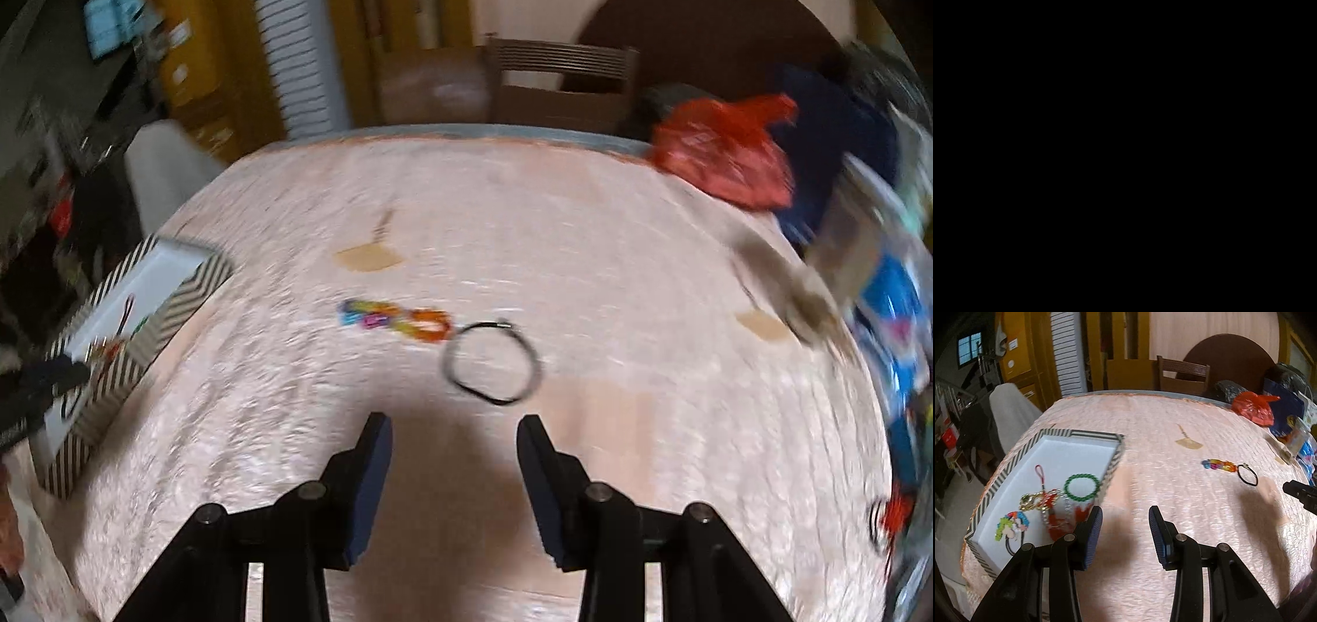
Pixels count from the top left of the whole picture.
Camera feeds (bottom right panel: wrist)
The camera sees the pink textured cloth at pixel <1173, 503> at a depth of 22.5 cm.
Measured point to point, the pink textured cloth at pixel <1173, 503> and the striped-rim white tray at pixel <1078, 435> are 24.4 cm apart.
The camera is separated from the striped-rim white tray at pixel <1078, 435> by 31.4 cm.
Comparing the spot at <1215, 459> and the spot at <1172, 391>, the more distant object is the spot at <1172, 391>.
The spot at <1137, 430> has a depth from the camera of 36.3 cm.
